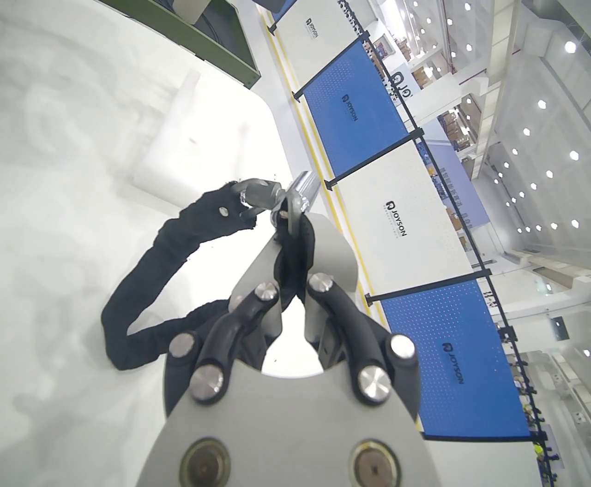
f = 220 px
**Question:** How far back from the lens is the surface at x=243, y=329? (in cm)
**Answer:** 7.4

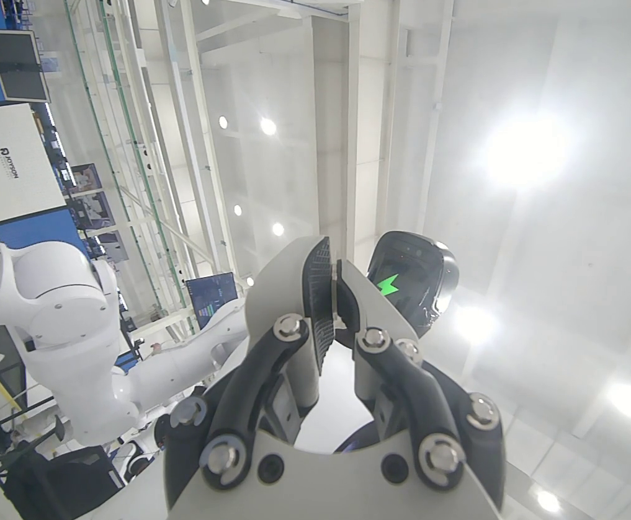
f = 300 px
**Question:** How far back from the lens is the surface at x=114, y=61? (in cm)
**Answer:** 499.7

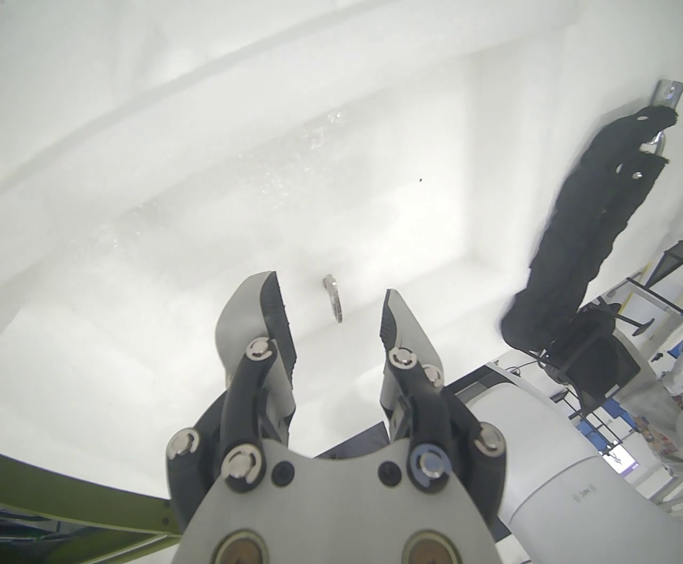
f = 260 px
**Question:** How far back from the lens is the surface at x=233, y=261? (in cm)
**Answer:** 14.2

